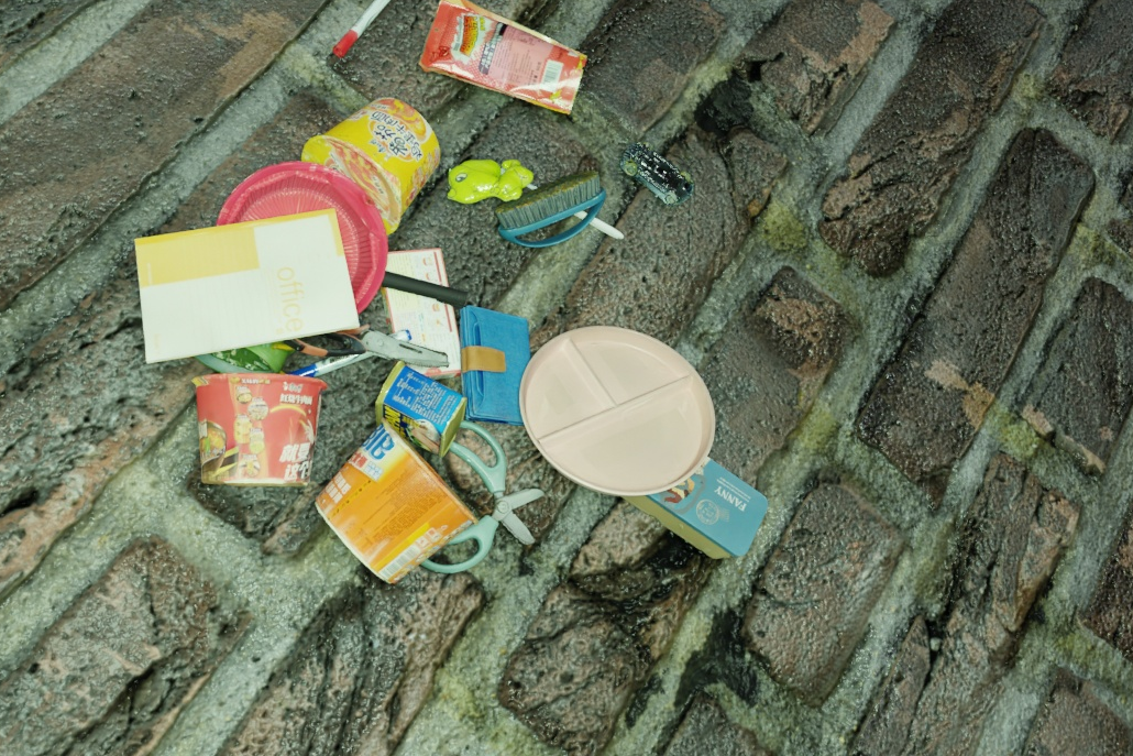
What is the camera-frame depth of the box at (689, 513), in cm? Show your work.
Opposite edges: (624, 497), (767, 509)
Actual size across the line of sight ≈ 17.0 cm
Apparent size = √((767 − 624)² + (509 − 497)²) = 144 px
Focal length ≈ 1010 px
Distance from the camera = focal length × actual size / apparent size = 1010 × 17.0 / 144 = 119.2 cm
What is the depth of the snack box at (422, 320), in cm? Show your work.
Opposite edges: (408, 249), (435, 377)
Actual size across the line of sight ≈ 15.3 cm
Apparent size = √((435 − 408)² + (377 − 249)²) = 131 px
Distance from the camera = focal length × actual size / apparent size = 1010 × 15.3 / 131 = 118.0 cm
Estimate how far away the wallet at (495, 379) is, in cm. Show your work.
Opposite edges: (491, 309), (491, 421)
Actual size across the line of sight ≈ 13.0 cm
Apparent size = 421 − 309 = 112 px
Distance from the camera = focal length × actual size / apparent size = 1010 × 13.0 / 112 = 117.2 cm
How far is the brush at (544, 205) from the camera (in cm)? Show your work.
Opposite edges: (501, 236), (605, 191)
Actual size across the line of sight ≈ 14.1 cm
Apparent size = √((605 − 501)² + (236 − 191)²) = 113 px
Distance from the camera = focal length × actual size / apparent size = 1010 × 14.1 / 113 = 126.0 cm
